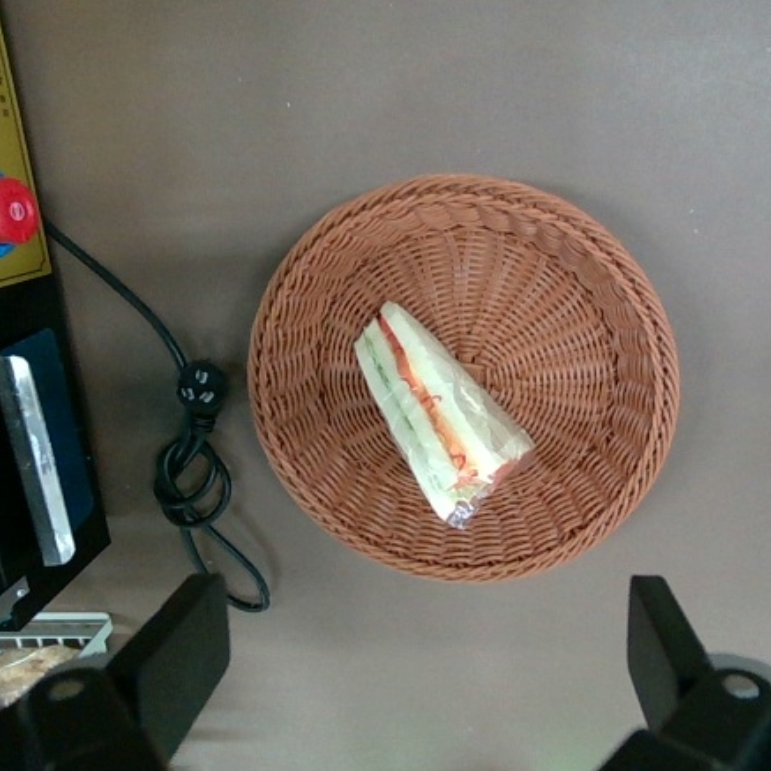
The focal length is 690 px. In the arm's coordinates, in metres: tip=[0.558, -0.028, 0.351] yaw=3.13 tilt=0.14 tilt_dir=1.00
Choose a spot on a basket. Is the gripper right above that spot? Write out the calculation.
Basket: pixel (586, 339)
Going straight down, the gripper lands at: (498, 308)
Gap right in the picture ≈ 0.062 m
Gap up in the picture ≈ -0.023 m
Picture right, in the arm's axes = (cos(yaw), sin(yaw)) = (cos(3.13), sin(3.13)) = (-1.000, 0.012)
Picture up, in the arm's axes = (-sin(yaw), cos(yaw)) = (-0.012, -1.000)
Move = gap right · picture right + gap up · picture up = 0.062 · (-1.000, 0.012) + (-0.023) · (-0.012, -1.000) = (-0.062, 0.024) m
Goal = tip + move = (0.558, -0.028) + (-0.062, 0.024) = (0.496, -0.004) m
Length of the move = √((-0.062)² + 0.024²) = 0.066 m
Lined up (within 0.02 m)? 0.066 ≥ 0.02, so no
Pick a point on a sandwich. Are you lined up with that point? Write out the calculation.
Sandwich: pixel (440, 413)
Going straight down, the gripper lands at: (498, 308)
Gap right in the picture ≈ -0.033 m
Gap up in the picture ≈ -0.051 m
Picture right, in the arm's axes = (cos(yaw), sin(yaw)) = (cos(3.13), sin(3.13)) = (-1.000, 0.012)
Picture up, in the arm's axes = (-sin(yaw), cos(yaw)) = (-0.012, -1.000)
Move = gap right · picture right + gap up · picture up = -0.033 · (-1.000, 0.012) + (-0.051) · (-0.012, -1.000) = (0.034, 0.051) m
Goal = tip + move = (0.558, -0.028) + (0.034, 0.051) = (0.592, 0.023) m
Length of the move = √(0.034² + 0.051²) = 0.061 m
Lined up (within 0.02 m)? 0.061 ≥ 0.02, so no
